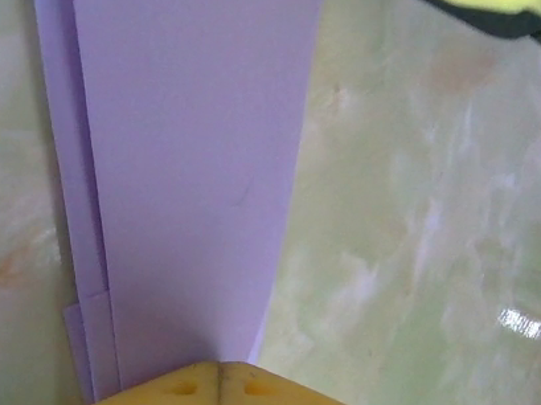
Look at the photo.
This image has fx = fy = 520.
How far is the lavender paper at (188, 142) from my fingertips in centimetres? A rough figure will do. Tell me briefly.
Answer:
The fingertips are 4 centimetres from the lavender paper at (188, 142).
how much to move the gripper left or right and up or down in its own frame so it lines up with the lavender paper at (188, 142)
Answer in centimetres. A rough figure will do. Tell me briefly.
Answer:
Go 1 centimetre to the left and 4 centimetres up.
